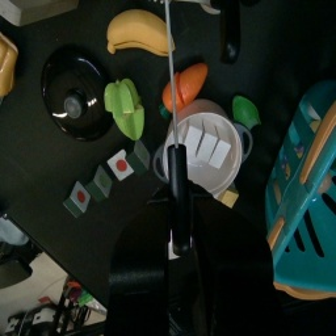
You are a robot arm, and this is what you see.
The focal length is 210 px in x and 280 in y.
Estimate how far point (77, 223) lies from point (87, 147) in the physical scene. (Unit: millimetres)
=> 169 mm
the depth at point (298, 290)? (Unit: millimetres)
=> 353 mm
What is the distance between the camera and point (87, 147)? (Unit: millimetres)
=> 387 mm
So how far is point (40, 164) from point (298, 290)? (Unit: millimetres)
=> 512 mm
whats closer to the camera point (77, 223) or point (62, 127)
=> point (62, 127)
Next, the distance between point (62, 127) and point (312, 26). (Unit: millimetres)
=> 404 mm
Compared with point (40, 164), is point (222, 130) farther from the camera? (Y/N)
=> N
Could you estimate how far point (312, 26) is from the camera? (Unit: millimetres)
=> 285 mm
